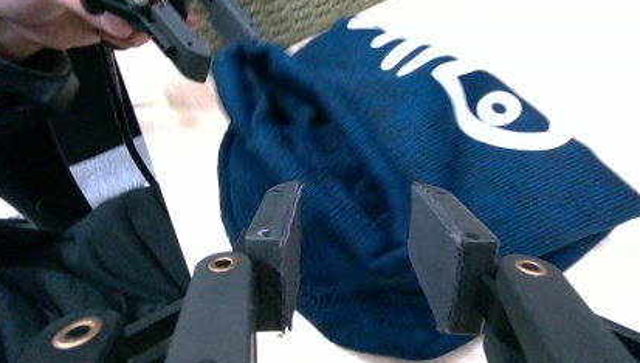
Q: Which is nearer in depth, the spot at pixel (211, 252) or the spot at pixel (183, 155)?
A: spot at pixel (211, 252)
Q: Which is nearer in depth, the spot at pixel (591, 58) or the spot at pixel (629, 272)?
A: spot at pixel (629, 272)
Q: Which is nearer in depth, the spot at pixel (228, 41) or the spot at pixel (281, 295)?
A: spot at pixel (281, 295)
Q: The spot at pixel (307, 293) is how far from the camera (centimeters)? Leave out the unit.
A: 16.3
